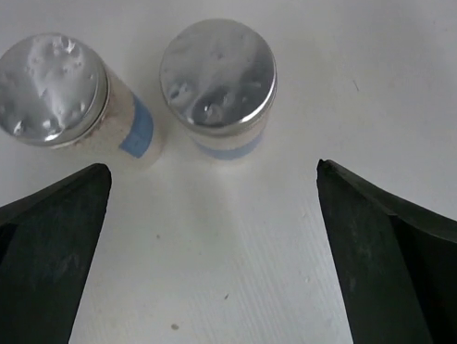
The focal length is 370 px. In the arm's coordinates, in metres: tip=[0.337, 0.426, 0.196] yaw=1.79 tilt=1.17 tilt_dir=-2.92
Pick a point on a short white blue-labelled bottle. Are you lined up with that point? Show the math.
Short white blue-labelled bottle: at (54, 95)
Spot straight below the gripper: (222, 204)
Gap right in the image ≈ -0.078 m
Gap up in the image ≈ 0.040 m
Image right, in the arm's axes = (cos(yaw), sin(yaw)) = (cos(1.79), sin(1.79)) = (-0.217, 0.976)
Image up, in the arm's axes = (-sin(yaw), cos(yaw)) = (-0.976, -0.217)
Move = gap right × image right + gap up × image up = -0.078 × (-0.217, 0.976) + 0.040 × (-0.976, -0.217) = (-0.022, -0.085) m
New position = tip + move = (0.337, 0.426) + (-0.022, -0.085) = (0.315, 0.341) m
Distance to move = √((-0.022)² + (-0.085)²) = 0.088 m
Lined up (within 0.02 m)? 0.088 ≥ 0.02, so no
